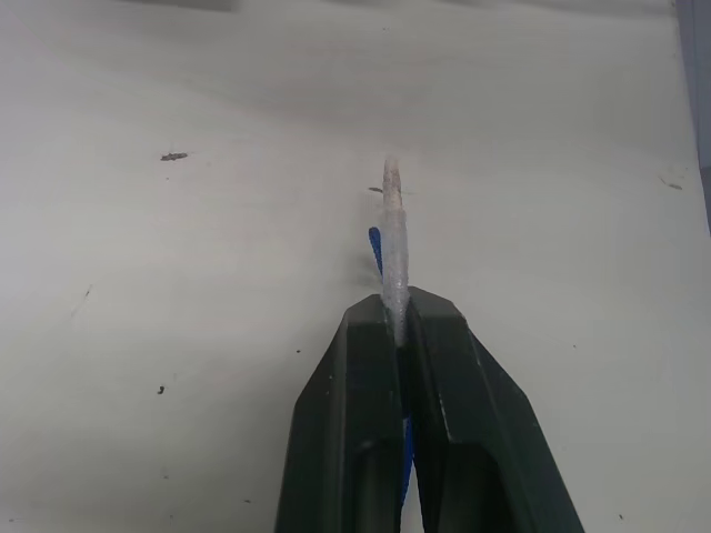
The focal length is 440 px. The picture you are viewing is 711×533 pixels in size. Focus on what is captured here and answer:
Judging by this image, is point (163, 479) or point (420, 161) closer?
point (163, 479)

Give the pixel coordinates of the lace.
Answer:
[393, 239]

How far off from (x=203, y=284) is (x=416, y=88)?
94 millimetres

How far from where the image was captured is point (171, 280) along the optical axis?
0.11 meters

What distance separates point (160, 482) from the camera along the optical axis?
0.288 ft

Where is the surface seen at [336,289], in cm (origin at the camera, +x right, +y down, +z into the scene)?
(-0.5, 0.6, 11.0)

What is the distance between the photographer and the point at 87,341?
0.10m

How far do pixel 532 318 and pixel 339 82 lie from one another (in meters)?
0.10

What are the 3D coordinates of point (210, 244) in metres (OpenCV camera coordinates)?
(-0.039, -0.006, 0.116)

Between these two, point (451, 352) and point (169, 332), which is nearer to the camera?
point (451, 352)

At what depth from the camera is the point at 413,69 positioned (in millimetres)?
150

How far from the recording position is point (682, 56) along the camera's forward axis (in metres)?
0.16

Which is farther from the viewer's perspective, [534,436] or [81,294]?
[81,294]

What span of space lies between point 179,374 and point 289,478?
2.06 inches

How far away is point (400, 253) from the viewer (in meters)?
0.10

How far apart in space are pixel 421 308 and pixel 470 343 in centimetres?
1.3

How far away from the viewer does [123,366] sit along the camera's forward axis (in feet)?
0.33

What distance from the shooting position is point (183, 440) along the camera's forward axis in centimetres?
9.2
